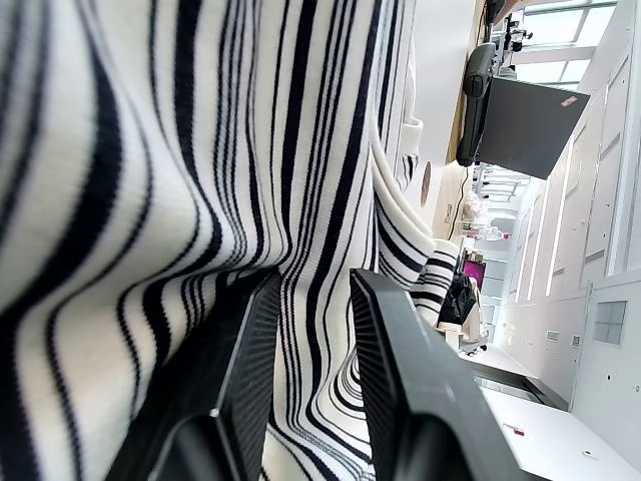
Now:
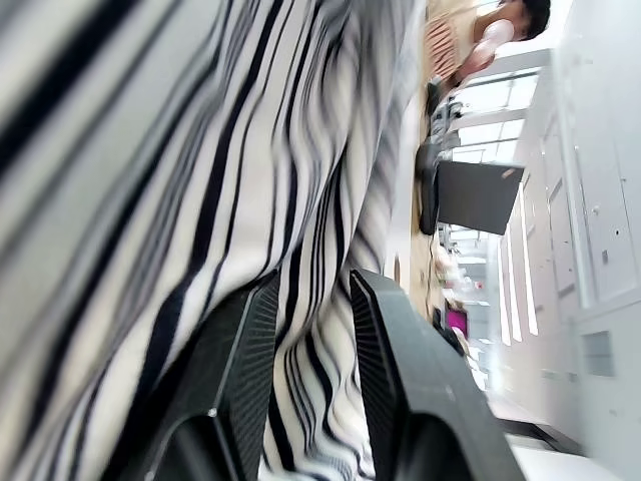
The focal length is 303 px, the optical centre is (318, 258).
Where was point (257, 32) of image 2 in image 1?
out of view
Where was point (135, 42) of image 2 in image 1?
out of view
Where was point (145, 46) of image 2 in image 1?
out of view
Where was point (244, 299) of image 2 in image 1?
on the gripper
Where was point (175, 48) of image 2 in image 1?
out of view
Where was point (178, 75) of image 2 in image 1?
out of view
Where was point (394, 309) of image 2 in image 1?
on the gripper
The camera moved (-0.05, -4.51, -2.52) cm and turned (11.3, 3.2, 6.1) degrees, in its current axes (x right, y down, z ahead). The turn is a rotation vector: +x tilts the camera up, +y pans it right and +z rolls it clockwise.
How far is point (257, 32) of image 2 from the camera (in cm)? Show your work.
Same point in image 1: out of view, so can't triangulate
Estimated depth ≈ 9.7 cm
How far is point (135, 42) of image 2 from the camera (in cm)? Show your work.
Same point in image 1: out of view, so can't triangulate
Estimated depth ≈ 6.4 cm
